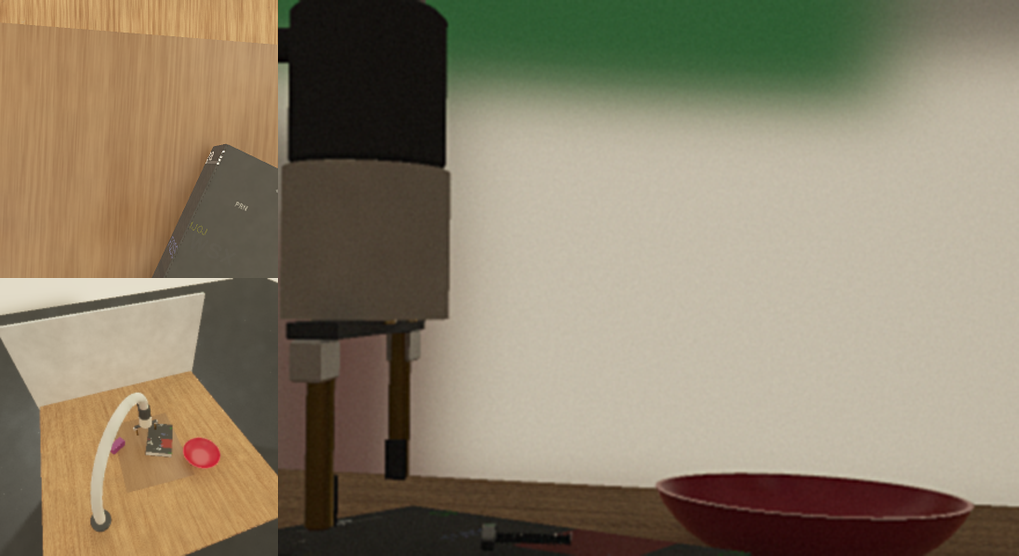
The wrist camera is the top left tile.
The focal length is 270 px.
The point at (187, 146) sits 20 cm from the camera.
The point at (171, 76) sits 20 cm from the camera.
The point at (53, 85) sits 20 cm from the camera.
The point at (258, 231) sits 16 cm from the camera.
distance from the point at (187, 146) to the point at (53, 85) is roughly 10 cm
